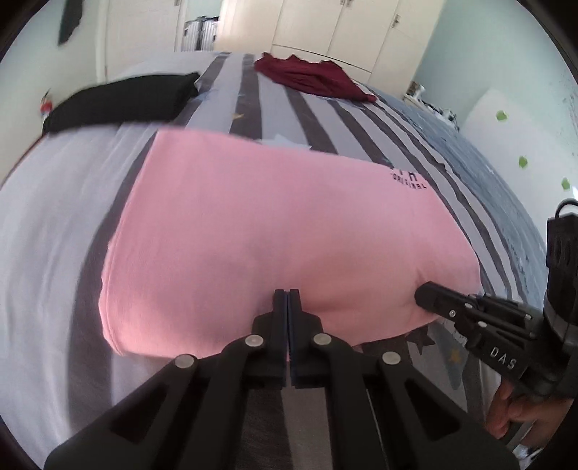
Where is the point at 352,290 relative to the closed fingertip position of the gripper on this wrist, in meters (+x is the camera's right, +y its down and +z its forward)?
(0.044, 0.001, 0.004)

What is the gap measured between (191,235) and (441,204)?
25.8 cm

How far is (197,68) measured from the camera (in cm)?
45.5

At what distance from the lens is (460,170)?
463mm

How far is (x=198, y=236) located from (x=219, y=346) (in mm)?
60

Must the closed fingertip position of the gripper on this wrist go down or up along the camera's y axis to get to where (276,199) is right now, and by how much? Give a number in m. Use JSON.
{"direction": "up", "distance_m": 0.060}

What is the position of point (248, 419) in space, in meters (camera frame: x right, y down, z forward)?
(-0.020, 0.101, 0.089)

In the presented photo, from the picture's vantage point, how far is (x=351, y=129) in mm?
359

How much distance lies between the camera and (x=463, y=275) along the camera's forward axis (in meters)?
0.152

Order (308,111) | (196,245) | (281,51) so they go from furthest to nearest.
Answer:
(281,51), (308,111), (196,245)

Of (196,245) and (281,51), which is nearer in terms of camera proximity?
(196,245)

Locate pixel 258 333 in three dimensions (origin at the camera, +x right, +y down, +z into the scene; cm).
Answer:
(-1.0, 3.8, 8.1)

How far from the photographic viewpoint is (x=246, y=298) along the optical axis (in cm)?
11.1

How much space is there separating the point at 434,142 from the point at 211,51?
0.925m

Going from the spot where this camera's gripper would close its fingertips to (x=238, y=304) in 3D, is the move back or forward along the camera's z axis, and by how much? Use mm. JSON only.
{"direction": "back", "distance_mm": 23}

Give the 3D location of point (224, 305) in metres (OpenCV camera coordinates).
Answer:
(-0.030, 0.035, 0.104)

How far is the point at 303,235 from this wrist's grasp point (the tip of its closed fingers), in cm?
3.9

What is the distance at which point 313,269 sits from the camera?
13.5cm

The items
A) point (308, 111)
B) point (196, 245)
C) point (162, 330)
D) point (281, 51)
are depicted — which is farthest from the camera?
point (281, 51)

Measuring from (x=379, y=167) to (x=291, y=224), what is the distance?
0.154 metres

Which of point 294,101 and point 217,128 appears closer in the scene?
point 217,128

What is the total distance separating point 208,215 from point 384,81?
1.913 meters

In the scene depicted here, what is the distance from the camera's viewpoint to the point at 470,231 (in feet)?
0.867

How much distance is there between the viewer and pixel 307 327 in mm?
87

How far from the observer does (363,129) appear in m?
0.376

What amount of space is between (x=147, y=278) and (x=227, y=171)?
0.087 metres

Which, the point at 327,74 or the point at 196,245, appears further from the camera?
the point at 327,74
